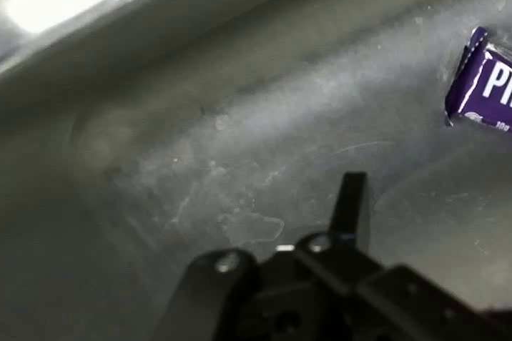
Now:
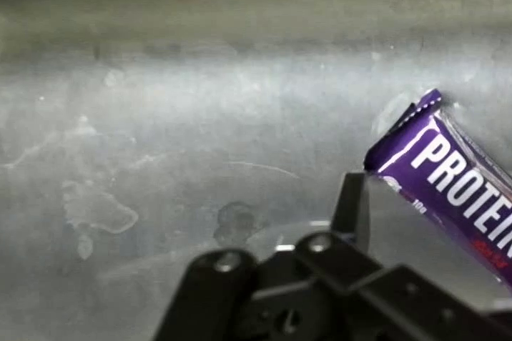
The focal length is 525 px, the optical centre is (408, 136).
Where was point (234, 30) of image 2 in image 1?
[299, 46]
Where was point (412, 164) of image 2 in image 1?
[484, 95]
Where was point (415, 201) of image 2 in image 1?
[498, 123]
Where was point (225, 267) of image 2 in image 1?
on the gripper
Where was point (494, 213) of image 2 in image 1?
out of view
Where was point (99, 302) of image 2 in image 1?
hidden
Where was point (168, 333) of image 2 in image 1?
on the gripper
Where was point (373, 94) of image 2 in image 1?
[429, 52]
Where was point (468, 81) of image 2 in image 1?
[502, 9]
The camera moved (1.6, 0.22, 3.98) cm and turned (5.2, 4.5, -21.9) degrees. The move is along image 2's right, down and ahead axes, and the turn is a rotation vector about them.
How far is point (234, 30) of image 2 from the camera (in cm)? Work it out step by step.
Match in image 1: (299, 46)
Lens distortion: small
Corrected for the turn = (299, 46) rotated by (-5.2, -4.5, 21.9) degrees = (291, 50)
Shift in x = 291 − 234 = 57 px
Pixels from centre = 291 − 408 = -117 px
Depth = (focal length × move right − pixels from centre × move ahead) ÷ shift = (525 × 1.6 − (-117) × 3.98) ÷ 57 = (840 − (-465.66)) ÷ 57 = 1305.66 ÷ 57 = 22.9 cm
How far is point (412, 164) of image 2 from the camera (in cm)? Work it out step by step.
Match in image 1: (484, 95)
Lens distortion: small
Corrected for the turn = (484, 95) rotated by (-5.2, -4.5, 21.9) degrees = (444, 165)
Shift in x = 444 − 412 = 32 px
Pixels from centre = 444 − 408 = 36 px
Depth = (focal length × move right − pixels from centre × move ahead) ÷ shift = (525 × 1.6 − 36 × 3.98) ÷ 32 = (840 − 143.28) ÷ 32 = 696.72 ÷ 32 = 21.8 cm
